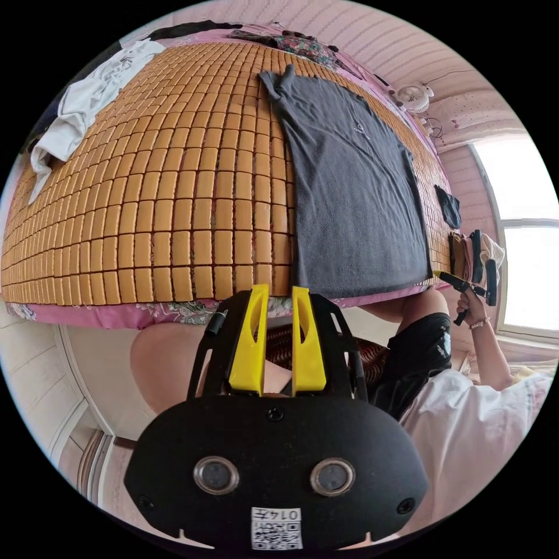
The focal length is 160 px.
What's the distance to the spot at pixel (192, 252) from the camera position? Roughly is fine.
About 16 cm
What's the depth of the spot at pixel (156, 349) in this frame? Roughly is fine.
About 14 cm
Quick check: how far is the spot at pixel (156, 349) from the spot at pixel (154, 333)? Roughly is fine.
About 2 cm
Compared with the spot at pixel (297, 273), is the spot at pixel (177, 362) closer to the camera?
Yes
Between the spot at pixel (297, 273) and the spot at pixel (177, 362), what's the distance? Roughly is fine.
About 17 cm
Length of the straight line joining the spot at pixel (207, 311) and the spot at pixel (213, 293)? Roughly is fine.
About 3 cm
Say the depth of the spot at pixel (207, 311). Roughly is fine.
About 18 cm
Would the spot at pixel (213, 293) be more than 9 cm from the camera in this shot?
Yes
